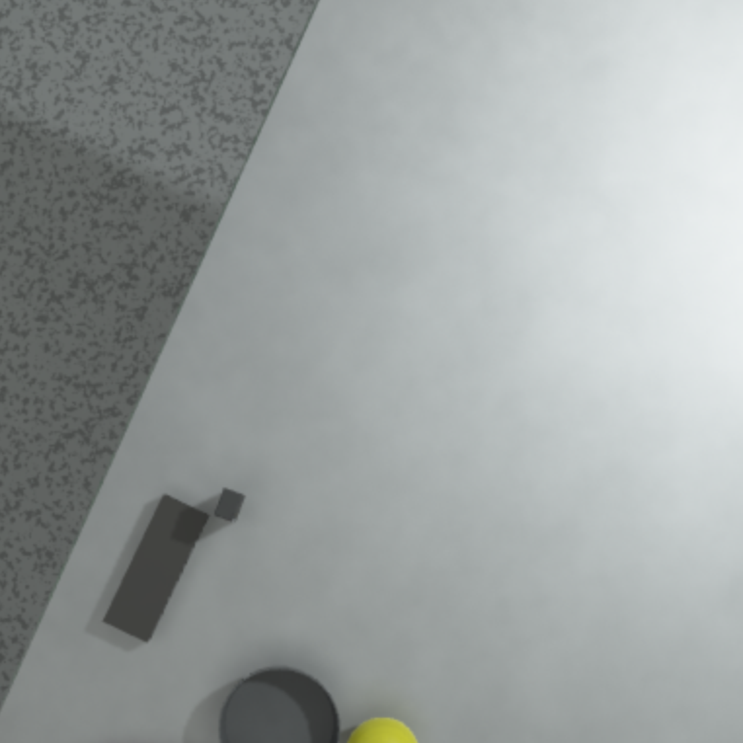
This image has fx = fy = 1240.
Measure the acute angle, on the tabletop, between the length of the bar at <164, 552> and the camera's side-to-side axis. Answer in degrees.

65 deg

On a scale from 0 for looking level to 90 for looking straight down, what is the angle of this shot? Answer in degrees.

82 deg

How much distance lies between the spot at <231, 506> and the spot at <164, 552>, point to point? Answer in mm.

60 millimetres

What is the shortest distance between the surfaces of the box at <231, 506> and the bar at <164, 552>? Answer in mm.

5 millimetres

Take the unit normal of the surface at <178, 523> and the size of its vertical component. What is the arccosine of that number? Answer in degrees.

0 deg

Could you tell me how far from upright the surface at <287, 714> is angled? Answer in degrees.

90 deg

